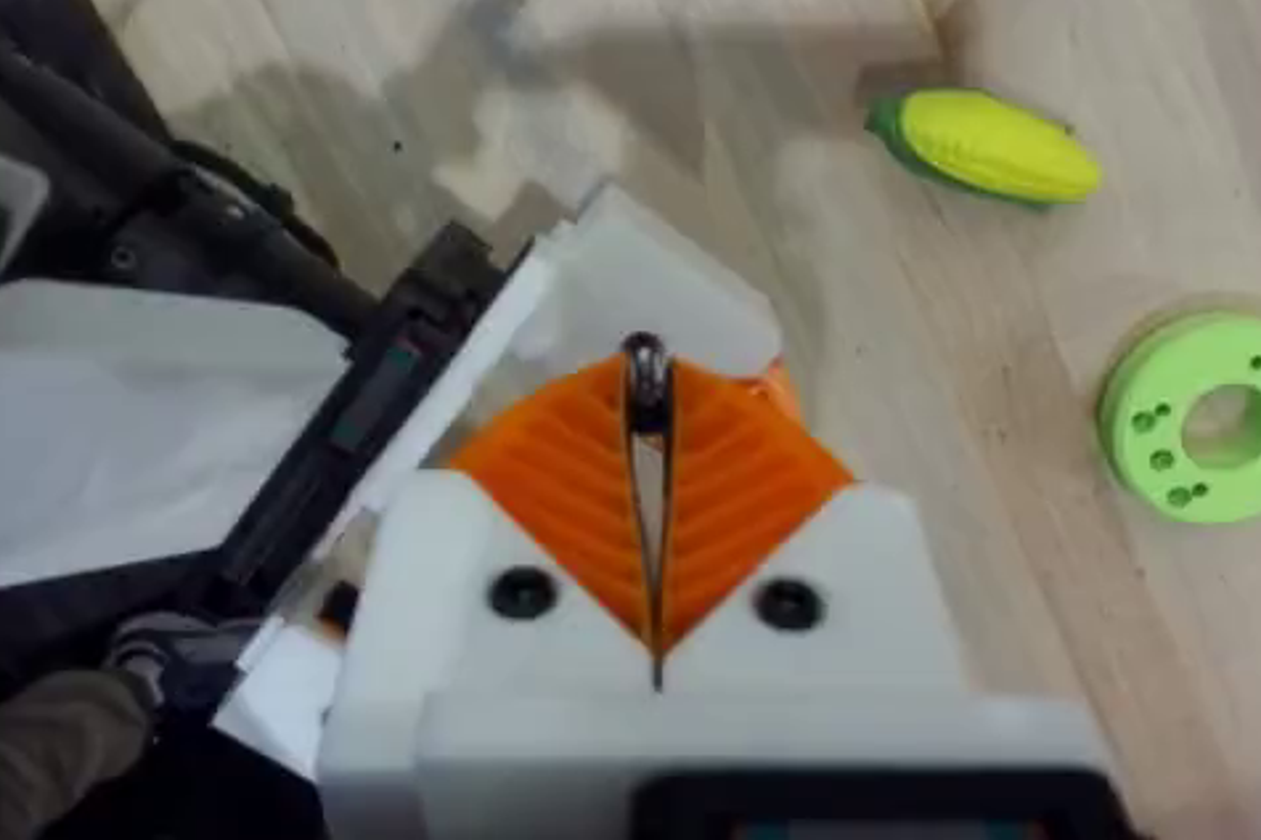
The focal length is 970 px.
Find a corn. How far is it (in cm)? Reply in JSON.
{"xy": [986, 144], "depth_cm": 35.7}
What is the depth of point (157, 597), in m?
1.450
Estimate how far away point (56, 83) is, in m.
0.217
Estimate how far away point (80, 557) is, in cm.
18.2
